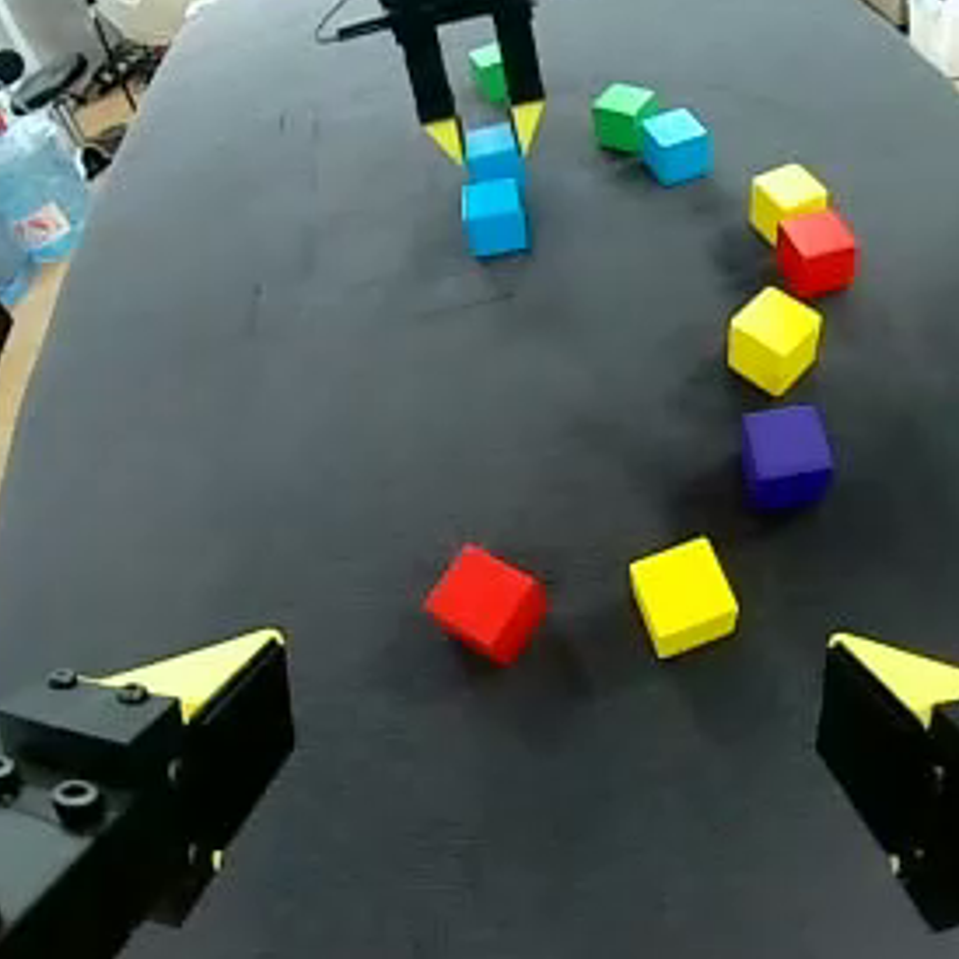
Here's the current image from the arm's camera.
Query: A robot must accept the correct claim about distance to the camera. Which does it accept: the red cube at pixel (484, 603) is nearer or the blue cube at pixel (677, 148) is nearer?
Result: the red cube is nearer
Query: Reading the scene left to right like a line of text, which comes first, the red cube at pixel (484, 603) or the yellow cube at pixel (684, 596)?
Result: the red cube
Query: If depth is the z coordinate along the optical axis, pointing away from the lens, is the depth of the blue cube at pixel (677, 148) higher than that of the red cube at pixel (484, 603)?
Result: yes
Query: With the camera looking straight north, which compass direction, west or east, leads from the yellow cube at pixel (684, 596) toward the red cube at pixel (484, 603)?
Result: west
Query: Should a planner that only sees the left half of the picture be able to grasp the blue cube at pixel (677, 148)?
Result: no
Query: Hooking the blue cube at pixel (677, 148) and towing it leftward across the picture would take it which way, away from the centre or toward the centre?
Result: toward the centre
